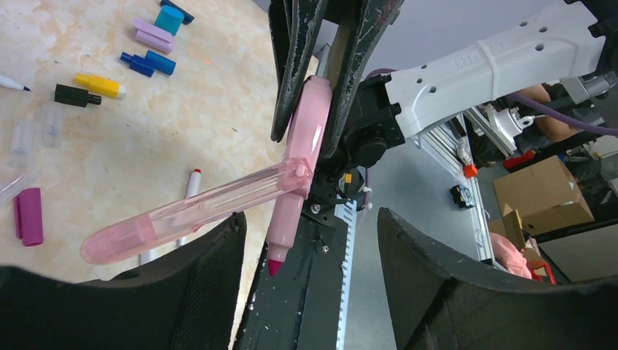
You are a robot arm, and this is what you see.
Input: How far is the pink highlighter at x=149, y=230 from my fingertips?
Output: ~7.1 cm
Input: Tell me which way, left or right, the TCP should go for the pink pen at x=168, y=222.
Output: left
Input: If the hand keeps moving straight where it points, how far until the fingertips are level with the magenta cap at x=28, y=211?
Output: ~4.2 cm
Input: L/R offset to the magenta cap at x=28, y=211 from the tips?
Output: 20.5 cm to the left
